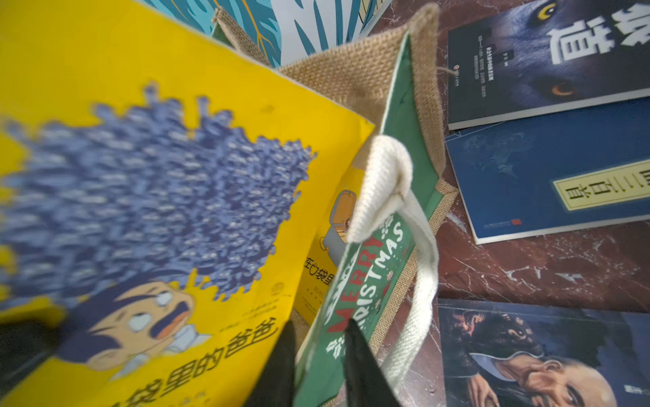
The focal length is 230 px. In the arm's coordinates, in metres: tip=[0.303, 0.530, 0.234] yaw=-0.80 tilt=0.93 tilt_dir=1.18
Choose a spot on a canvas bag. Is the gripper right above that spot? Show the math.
Canvas bag: at (357, 72)
Where the gripper would land: (406, 307)
Gap right in the picture ≈ 0.026 m (measured parallel to the ground, though from here the point appears left of the landing spot)
Gap up in the picture ≈ 0.111 m
Picture right, in the arm's axes = (cos(yaw), sin(yaw)) = (cos(-0.80), sin(-0.80)) = (0.697, -0.717)
Picture up, in the arm's axes = (-sin(yaw), cos(yaw)) = (0.717, 0.697)
Move = gap right * picture right + gap up * picture up = 0.026 * (0.697, -0.717) + 0.111 * (0.717, 0.697) = (0.098, 0.059) m
Goal = tip + move = (0.303, 0.530) + (0.098, 0.059) = (0.401, 0.589) m
Length of the move = sqrt(0.098^2 + 0.059^2) = 0.114 m
Lined up (within 0.02 m)? 0.114 >= 0.02, so no
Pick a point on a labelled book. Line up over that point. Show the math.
Labelled book: at (554, 55)
Where the gripper would land: (406, 307)
Gap right in the picture ≈ 0.188 m
Gap up in the picture ≈ 0.240 m
Picture right, in the arm's axes = (cos(yaw), sin(yaw)) = (cos(-0.80), sin(-0.80)) = (0.697, -0.717)
Picture up, in the arm's axes = (-sin(yaw), cos(yaw)) = (0.717, 0.697)
Move = gap right * picture right + gap up * picture up = 0.188 * (0.697, -0.717) + 0.240 * (0.717, 0.697) = (0.303, 0.032) m
Goal = tip + move = (0.303, 0.530) + (0.303, 0.032) = (0.606, 0.562) m
Length of the move = sqrt(0.303^2 + 0.032^2) = 0.305 m
Lined up before moving (within 0.02 m)? 0.305 >= 0.02, so no
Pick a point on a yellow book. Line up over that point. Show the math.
Yellow book: at (174, 161)
Where the gripper would land: (406, 307)
Gap right in the picture ≈ -0.010 m
Gap up in the picture ≈ 0.044 m
Picture right, in the arm's axes = (cos(yaw), sin(yaw)) = (cos(-0.80), sin(-0.80)) = (0.697, -0.717)
Picture up, in the arm's axes = (-sin(yaw), cos(yaw)) = (0.717, 0.697)
Move = gap right * picture right + gap up * picture up = -0.010 * (0.697, -0.717) + 0.044 * (0.717, 0.697) = (0.025, 0.038) m
Goal = tip + move = (0.303, 0.530) + (0.025, 0.038) = (0.328, 0.568) m
Length of the move = sqrt(0.025^2 + 0.038^2) = 0.045 m
Lined up before moving (within 0.02 m)? 0.045 >= 0.02, so no
